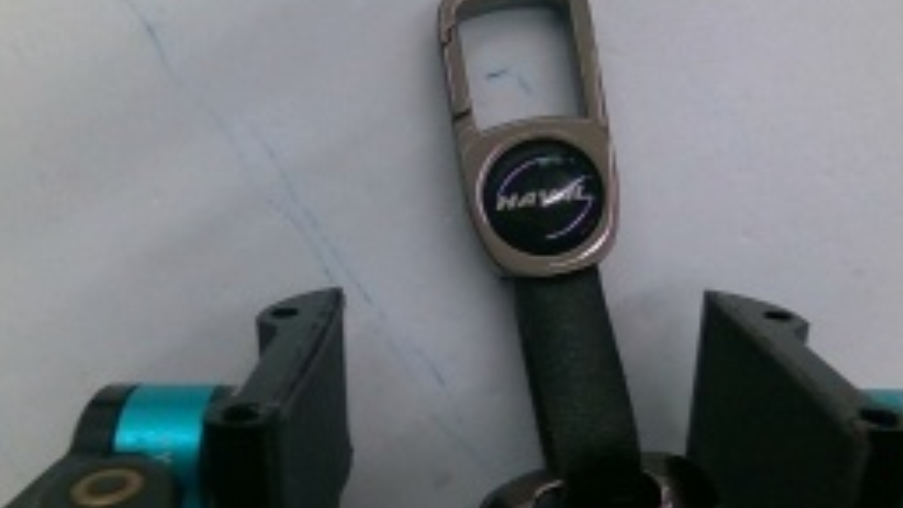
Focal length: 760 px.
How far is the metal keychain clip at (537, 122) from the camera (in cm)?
10.3
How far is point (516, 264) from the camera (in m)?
0.098
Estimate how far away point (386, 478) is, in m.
0.107
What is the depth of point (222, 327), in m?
0.107
